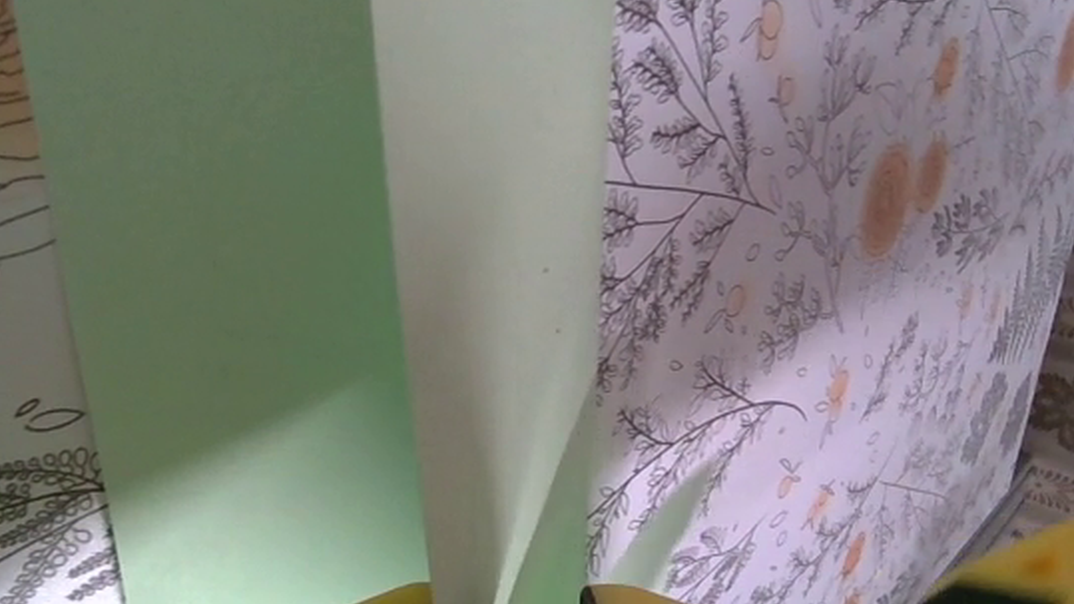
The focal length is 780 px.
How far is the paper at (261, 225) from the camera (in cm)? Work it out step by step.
True size: about 4.4 cm
Edge pixels: (61, 261), (387, 204)
Size in pixels = sqrt((387 - 61)^2 + (261 - 204)^2) = 331 px
Depth = focal length * true size / size in pixels = 780 * 4.4 / 331 = 10.4 cm
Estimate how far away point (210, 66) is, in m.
0.09
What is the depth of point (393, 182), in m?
0.12
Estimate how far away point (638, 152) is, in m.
0.16
